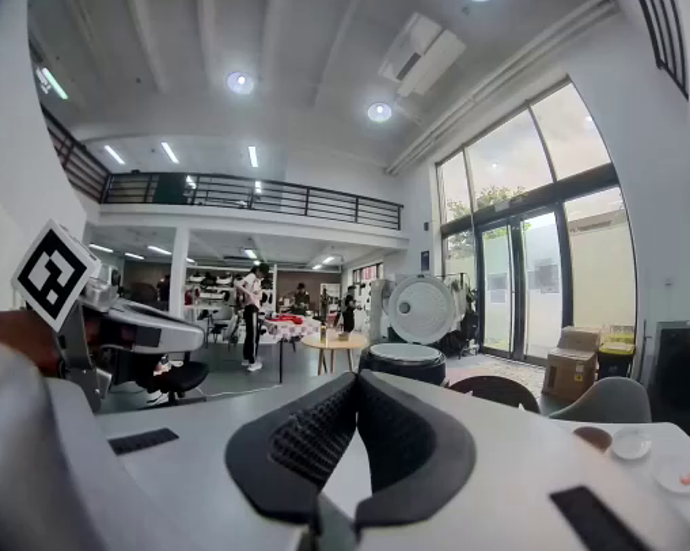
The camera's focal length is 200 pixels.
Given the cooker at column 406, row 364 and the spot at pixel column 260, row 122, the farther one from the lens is the spot at pixel column 260, row 122.
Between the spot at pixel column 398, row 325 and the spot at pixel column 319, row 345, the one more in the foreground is the spot at pixel column 398, row 325.
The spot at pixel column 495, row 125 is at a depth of 3.25 m.
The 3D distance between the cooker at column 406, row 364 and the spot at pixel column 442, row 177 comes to 5.94 m.
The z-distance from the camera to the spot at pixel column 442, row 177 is 5.04 m.
